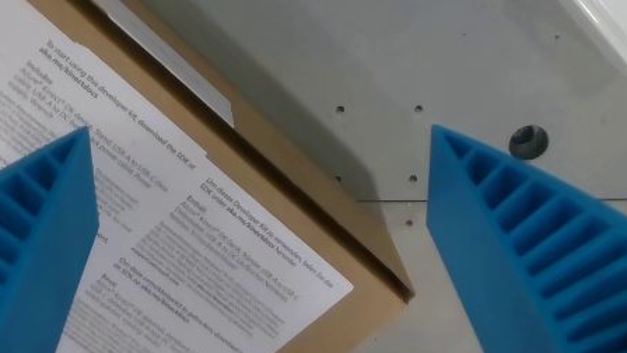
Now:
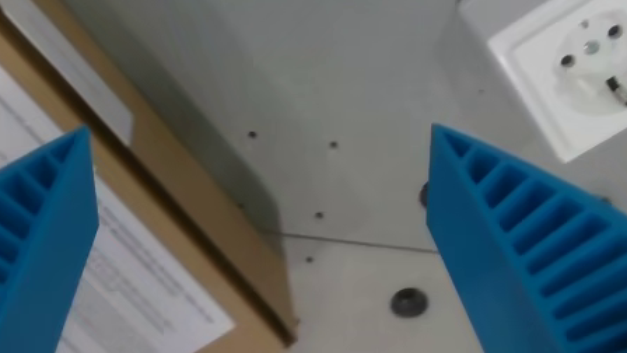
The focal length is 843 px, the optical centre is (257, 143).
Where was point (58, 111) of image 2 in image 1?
[168, 103]
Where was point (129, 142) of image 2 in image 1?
[233, 125]
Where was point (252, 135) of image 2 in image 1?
[340, 109]
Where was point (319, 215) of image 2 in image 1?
[413, 178]
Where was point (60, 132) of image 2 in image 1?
[171, 122]
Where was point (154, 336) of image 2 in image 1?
[276, 307]
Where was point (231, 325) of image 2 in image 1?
[350, 288]
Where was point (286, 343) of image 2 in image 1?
[404, 299]
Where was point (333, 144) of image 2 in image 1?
[418, 108]
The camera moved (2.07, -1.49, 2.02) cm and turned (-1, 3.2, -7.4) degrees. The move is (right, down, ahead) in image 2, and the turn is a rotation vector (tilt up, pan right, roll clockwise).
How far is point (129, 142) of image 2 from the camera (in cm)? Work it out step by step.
In image 1: (233, 125)
Lens distortion: small
Corrected for the turn = (233, 125) rotated by (1, -3.2, 7.4) degrees = (189, 104)
Parallax in x = 189 - 129 = 60 px
Pixels from centre = 189 - 257 = -68 px
Depth = (focal length * move right - pixels from centre * move ahead) / parallax = (843 * 2.07 - (-68) * 2.02) / 60 = (1745.01 - (-137.36)) / 60 = 1882.37 / 60 = 31.4 cm
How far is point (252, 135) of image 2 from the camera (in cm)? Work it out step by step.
In image 1: (340, 109)
Lens distortion: small
Corrected for the turn = (340, 109) rotated by (1, -3.2, 7.4) degrees = (297, 102)
Parallax in x = 297 - 252 = 45 px
Pixels from centre = 297 - 257 = 40 px
Depth = (focal length * move right - pixels from centre * move ahead) / parallax = (843 * 2.07 - 40 * 2.02) / 45 = (1745.01 - 80.8) / 45 = 1664.21 / 45 = 37.0 cm
